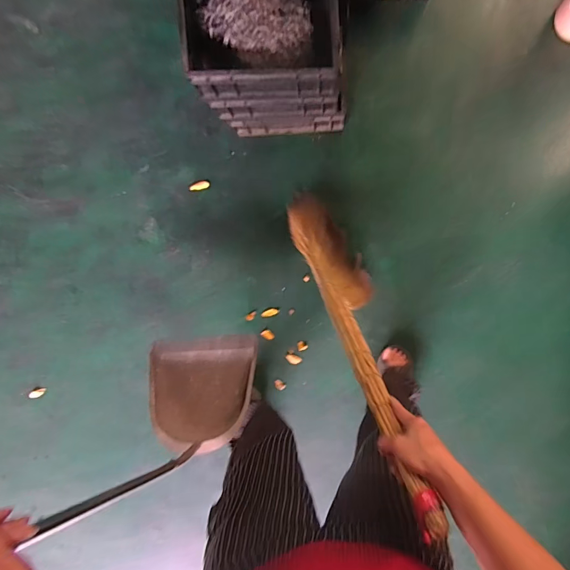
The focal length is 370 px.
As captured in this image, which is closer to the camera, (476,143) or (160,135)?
(476,143)

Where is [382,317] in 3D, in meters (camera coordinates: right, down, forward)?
(0.319, 0.106, 1.133)

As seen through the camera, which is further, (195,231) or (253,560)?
(195,231)

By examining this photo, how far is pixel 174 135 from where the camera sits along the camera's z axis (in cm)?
125.2

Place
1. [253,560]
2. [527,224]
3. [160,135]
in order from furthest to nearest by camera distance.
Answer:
[160,135], [527,224], [253,560]

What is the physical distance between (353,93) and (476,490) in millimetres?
1099

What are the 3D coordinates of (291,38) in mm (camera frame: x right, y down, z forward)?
(26, -558, 887)

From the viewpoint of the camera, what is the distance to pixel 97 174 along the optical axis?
1.329 meters

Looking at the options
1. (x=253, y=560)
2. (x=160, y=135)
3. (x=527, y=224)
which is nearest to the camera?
(x=253, y=560)

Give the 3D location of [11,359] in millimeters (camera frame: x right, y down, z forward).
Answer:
(-848, 246, 1316)

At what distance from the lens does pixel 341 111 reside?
1.068 meters

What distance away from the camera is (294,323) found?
119.1 cm

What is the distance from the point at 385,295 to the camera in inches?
44.65

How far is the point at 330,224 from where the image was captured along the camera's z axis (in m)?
1.170

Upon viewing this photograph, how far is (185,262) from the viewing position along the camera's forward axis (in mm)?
1253

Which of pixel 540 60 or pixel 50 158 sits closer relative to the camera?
pixel 540 60

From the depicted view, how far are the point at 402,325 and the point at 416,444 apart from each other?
2.436ft

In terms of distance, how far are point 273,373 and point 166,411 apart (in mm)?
357

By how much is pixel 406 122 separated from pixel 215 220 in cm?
66.5

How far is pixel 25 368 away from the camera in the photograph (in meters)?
1.310

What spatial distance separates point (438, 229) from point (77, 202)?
3.817 feet

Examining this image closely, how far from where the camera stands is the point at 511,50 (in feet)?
3.563

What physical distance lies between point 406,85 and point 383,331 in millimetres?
743
